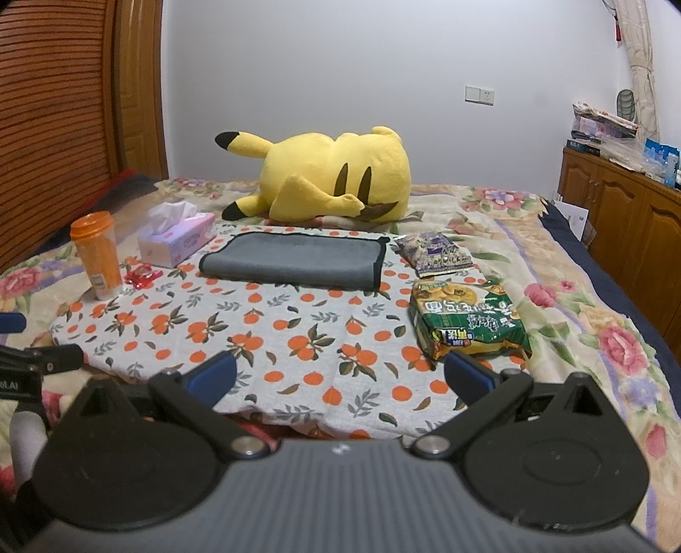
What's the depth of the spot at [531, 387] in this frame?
7.7 cm
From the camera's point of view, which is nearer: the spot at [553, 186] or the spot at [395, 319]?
the spot at [395, 319]
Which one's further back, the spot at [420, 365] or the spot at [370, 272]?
the spot at [370, 272]
